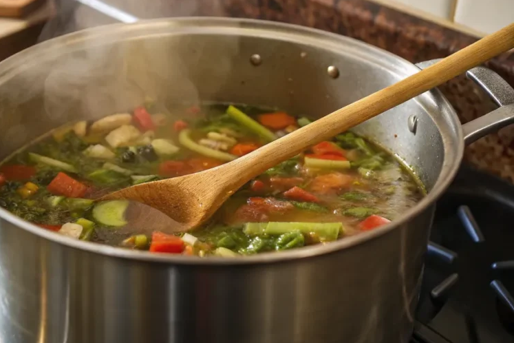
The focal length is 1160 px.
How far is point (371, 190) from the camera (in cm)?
68.3
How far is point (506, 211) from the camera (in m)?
0.679
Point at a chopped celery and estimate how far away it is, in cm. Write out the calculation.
Pixel: (290, 226)
Opposite edges: (243, 227), (342, 230)
Apparent size = √((342 − 243)² + (230 − 227)²) = 99 px
Actual size ≈ 5.4 cm
Depth = focal length × actual size ÷ apparent size = 1160 × 5.4 ÷ 99 = 63.3 cm
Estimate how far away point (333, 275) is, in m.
0.511
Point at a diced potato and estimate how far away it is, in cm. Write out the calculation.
Pixel: (111, 123)
Opposite edges: (91, 129), (131, 116)
Apparent size = √((131 − 91)² + (129 − 116)²) = 42 px
Actual size ≈ 2.8 cm
Depth = focal length × actual size ÷ apparent size = 1160 × 2.8 ÷ 42 = 77.3 cm
